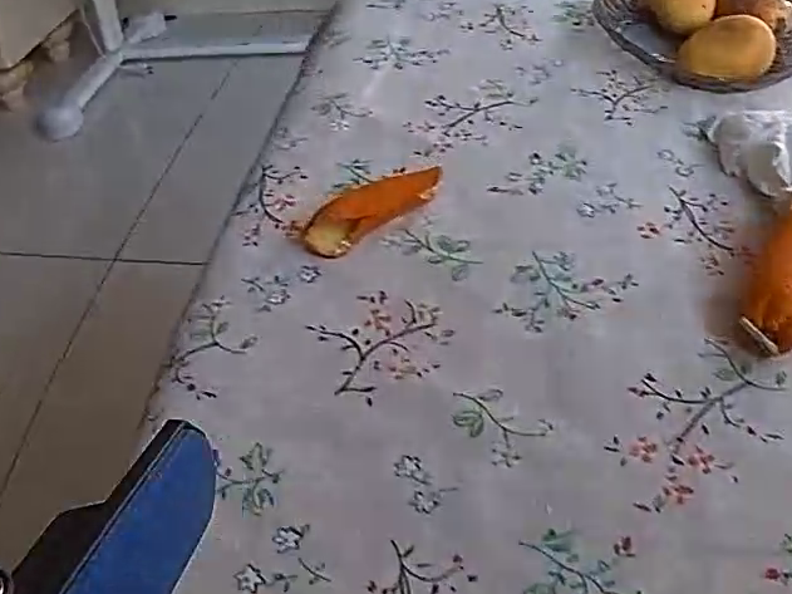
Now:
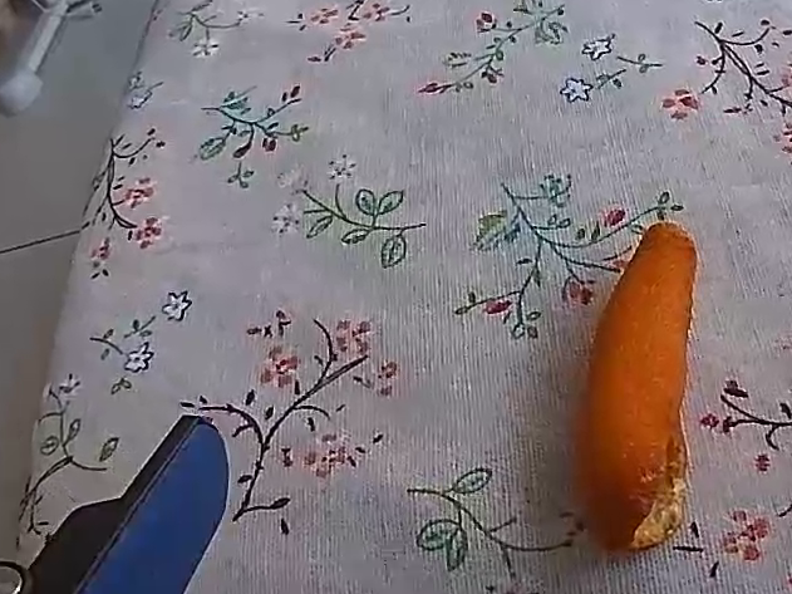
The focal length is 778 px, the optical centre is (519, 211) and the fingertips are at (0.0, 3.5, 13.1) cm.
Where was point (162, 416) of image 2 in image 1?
[292, 331]
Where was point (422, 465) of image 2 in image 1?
[462, 383]
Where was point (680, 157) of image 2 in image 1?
[642, 259]
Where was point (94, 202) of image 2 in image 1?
[243, 201]
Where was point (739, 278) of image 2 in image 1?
[664, 326]
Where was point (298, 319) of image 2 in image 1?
[393, 297]
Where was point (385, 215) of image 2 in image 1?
[456, 252]
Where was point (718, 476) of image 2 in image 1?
[633, 417]
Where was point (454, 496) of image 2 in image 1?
[479, 401]
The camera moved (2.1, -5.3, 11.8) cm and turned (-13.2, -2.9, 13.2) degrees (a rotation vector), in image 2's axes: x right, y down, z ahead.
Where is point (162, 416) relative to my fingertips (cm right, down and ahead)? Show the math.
Match in image 1: (292, 331)
Lens distortion: significant, but it mostly cancels in the depth
Without the rotation = (292, 331) rotated by (13.2, 2.9, -13.2) degrees = (349, 195)
Shift in y = 195 - 416 = -221 px
Pixels from centre = 195 - 211 = -16 px
Depth = (focal length * move down - pixels from centre * move ahead) / shift = (778 * (-5.3) - (-16) * 11.8) / (-221) = (-4123.4 - (-188.8)) / (-221) = -3934.6 / (-221) = 17.8 cm
Right of the camera ≈ -9.1 cm
Down from the camera ≈ 5.2 cm
From the fingertips = (right, down, depth) - fingertips = (-9.1, 5.2, 17.8) - (0.0, 3.5, 13.1) = (-9.1, 1.7, 4.7) cm
Between the fingers? no
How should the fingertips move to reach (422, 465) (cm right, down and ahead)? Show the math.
Match in image 1: (462, 383)
Lens distortion: small
Without the rotation = (462, 383) rotated by (13.2, 2.9, -13.2) degrees = (522, 206)
Shift in y = 206 - 465 = -259 px
Pixels from centre = 206 - 211 = -5 px
Depth = (focal length * move down - pixels from centre * move ahead) / shift = (778 * (-5.3) - (-5) * 11.8) / (-259) = (-4123.4 - (-59)) / (-259) = -4064.4 / (-259) = 15.7 cm
Right of the camera ≈ -2.0 cm
Down from the camera ≈ 5.4 cm
From the fingertips = (right, down, depth) - fingertips = (-2.0, 5.4, 15.7) - (0.0, 3.5, 13.1) = (-2.0, 1.9, 2.6) cm
Between the fingers? no
